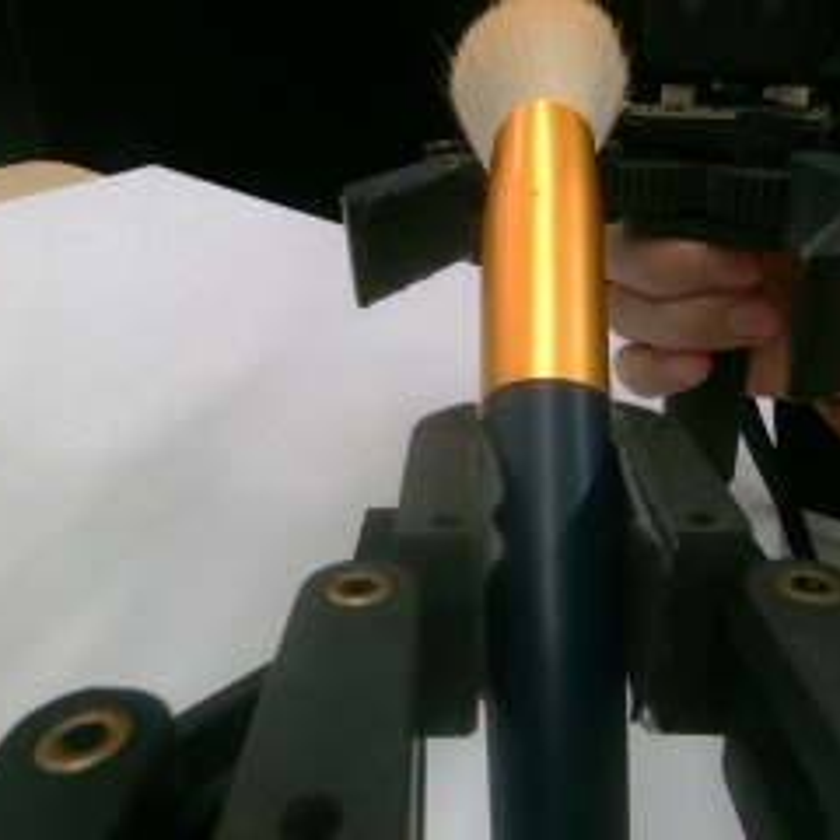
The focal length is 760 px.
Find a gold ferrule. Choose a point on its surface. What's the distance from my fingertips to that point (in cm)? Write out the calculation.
Where the fingertips would meet: pixel (534, 471), depth ~ 11.4 cm
Gold ferrule: pixel (544, 327), depth ~ 8.5 cm
Ahead = object depth - fingertip depth = 8.5 - 11.4 = -2.9 cm
Right of the fingertips ~ -0.1 cm
Down from the fingertips ~ -1.8 cm
Distance = sqrt(ahead**2 + right**2 + down**2) = sqrt((-2.9)**2 + (-0.1)**2 + (-1.8)**2) = 3.4 cm
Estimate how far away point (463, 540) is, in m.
0.071
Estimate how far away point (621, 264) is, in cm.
21.1
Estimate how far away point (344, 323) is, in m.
0.436
